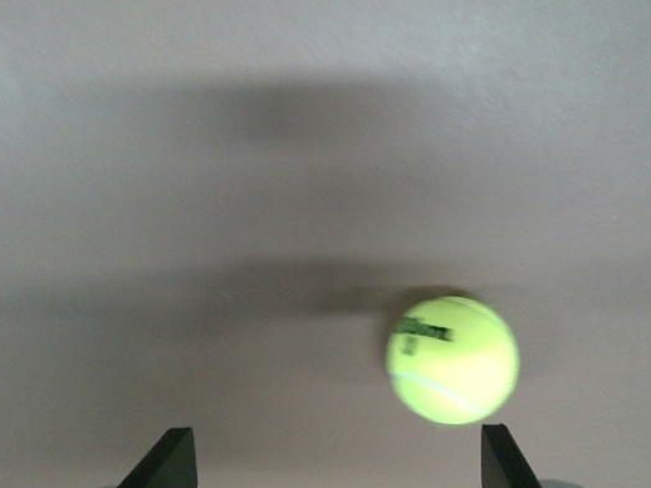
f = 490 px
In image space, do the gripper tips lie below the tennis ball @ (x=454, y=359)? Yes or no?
Yes.
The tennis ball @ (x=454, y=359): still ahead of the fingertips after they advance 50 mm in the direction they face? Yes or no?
Yes.
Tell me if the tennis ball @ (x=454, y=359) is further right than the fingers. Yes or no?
Yes.
